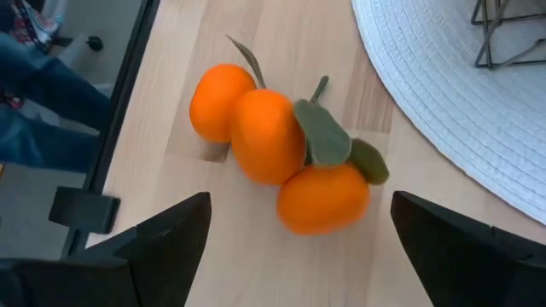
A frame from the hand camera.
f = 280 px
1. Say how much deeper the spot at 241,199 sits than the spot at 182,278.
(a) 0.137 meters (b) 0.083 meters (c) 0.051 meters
b
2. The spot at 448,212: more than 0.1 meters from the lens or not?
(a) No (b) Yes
a
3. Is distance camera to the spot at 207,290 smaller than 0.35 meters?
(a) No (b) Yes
b
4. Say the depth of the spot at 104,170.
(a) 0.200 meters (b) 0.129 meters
a
